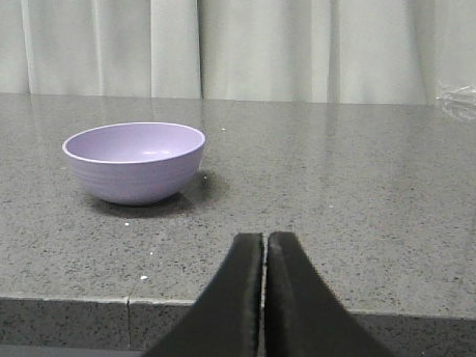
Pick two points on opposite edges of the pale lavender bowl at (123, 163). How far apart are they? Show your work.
Physical size ≈ 11.6 cm
Edge pixels: (68, 163), (199, 163)
Apparent size = 199 − 68 = 131 px
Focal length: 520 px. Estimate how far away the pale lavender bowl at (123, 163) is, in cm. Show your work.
Distance from the camera = focal length × physical size ÷ apparent size = 520 × 11.6 ÷ 131 = 46.0 cm
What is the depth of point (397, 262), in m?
0.407
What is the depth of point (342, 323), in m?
0.081
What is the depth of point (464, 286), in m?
0.375
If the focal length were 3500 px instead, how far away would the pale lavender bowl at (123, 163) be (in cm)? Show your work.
Distance from the camera = focal length × physical size ÷ apparent size = 3500 × 11.6 ÷ 131 = 309.9 cm
